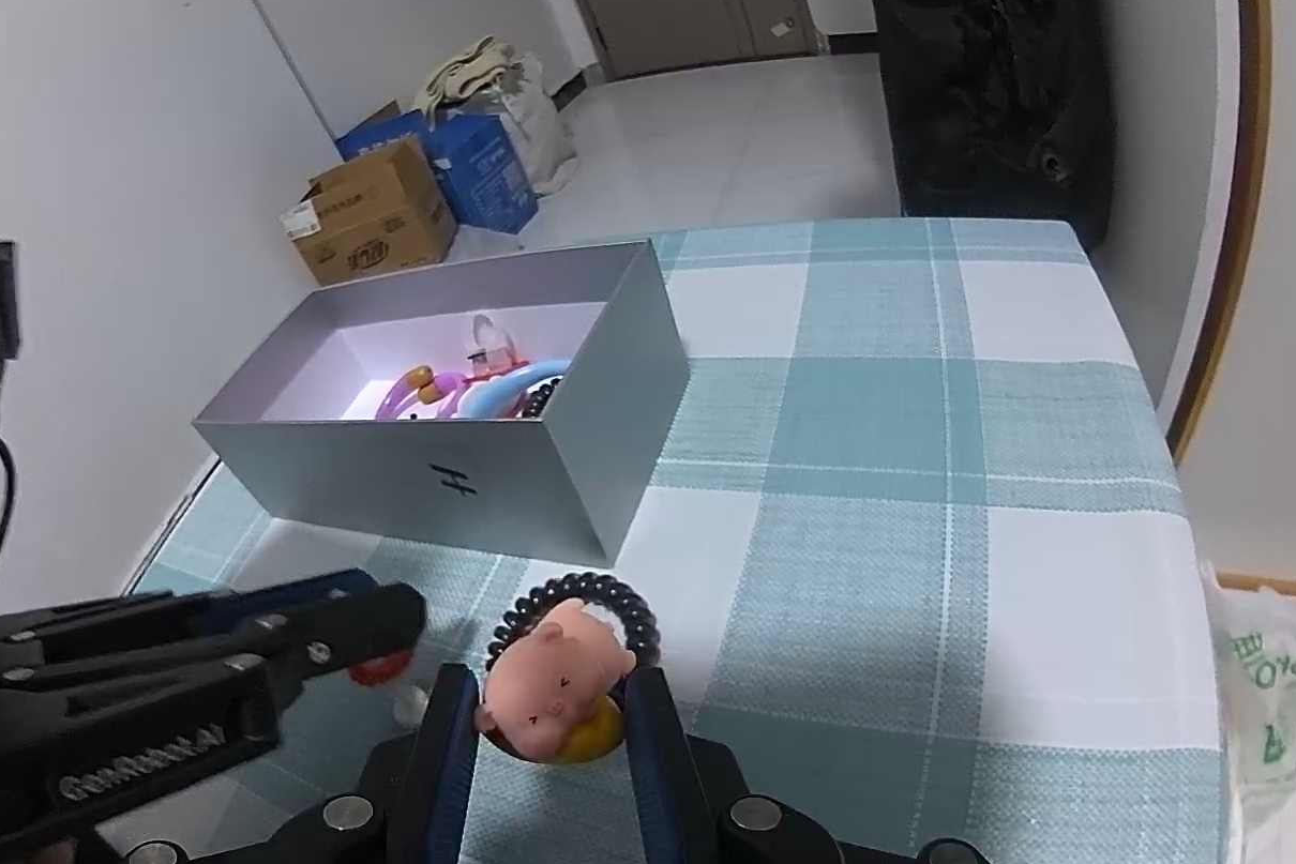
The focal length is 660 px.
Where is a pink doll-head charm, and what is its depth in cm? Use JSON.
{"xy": [552, 677], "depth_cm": 11.3}
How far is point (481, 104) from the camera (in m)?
1.29
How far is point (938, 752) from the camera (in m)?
0.13
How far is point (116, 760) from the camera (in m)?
0.09
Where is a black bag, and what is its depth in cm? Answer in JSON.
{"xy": [986, 82], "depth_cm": 28.4}
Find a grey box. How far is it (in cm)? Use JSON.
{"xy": [558, 483], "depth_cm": 18.2}
